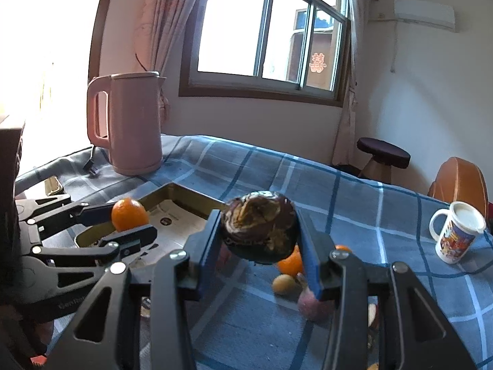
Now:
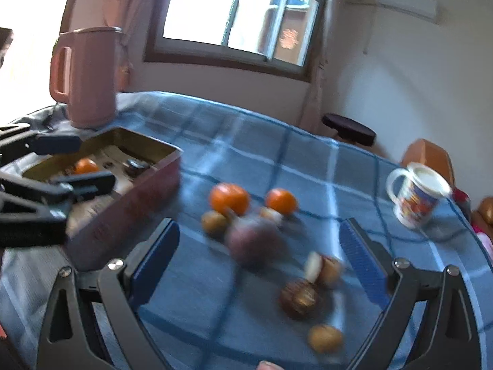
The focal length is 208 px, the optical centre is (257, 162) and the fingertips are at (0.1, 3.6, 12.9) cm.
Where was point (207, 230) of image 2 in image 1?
[276, 291]
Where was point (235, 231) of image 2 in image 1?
[305, 294]
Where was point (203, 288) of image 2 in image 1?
[276, 342]
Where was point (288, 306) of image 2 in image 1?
[350, 351]
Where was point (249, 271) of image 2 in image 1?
[315, 324]
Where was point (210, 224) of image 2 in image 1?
[280, 286]
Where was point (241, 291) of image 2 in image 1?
[309, 341]
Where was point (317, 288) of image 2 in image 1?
[372, 332]
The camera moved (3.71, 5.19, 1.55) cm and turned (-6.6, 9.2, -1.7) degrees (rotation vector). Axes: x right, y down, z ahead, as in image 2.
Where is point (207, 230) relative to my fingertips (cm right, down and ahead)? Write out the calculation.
Match in image 1: (276, 291)
Lens distortion: too large to triangulate
Depth by eye ≈ 20.9 cm
Right of the camera ≈ -5.3 cm
Down from the camera ≈ 7.3 cm
From the fingertips = (right, down, depth) - fingertips = (-5.3, 7.3, 20.9) - (0.1, 3.6, 12.9) = (-5.4, 3.7, 8.0) cm
Is that point where the fingertips would close? no
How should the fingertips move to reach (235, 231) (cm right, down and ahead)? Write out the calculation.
Match in image 1: (305, 294)
Lens distortion: too large to triangulate
Depth by eye ≈ 18.2 cm
Right of the camera ≈ -2.0 cm
Down from the camera ≈ 6.3 cm
From the fingertips = (right, down, depth) - fingertips = (-2.0, 6.3, 18.2) - (0.1, 3.6, 12.9) = (-2.1, 2.7, 5.3) cm
Is that point where the fingertips would close? no
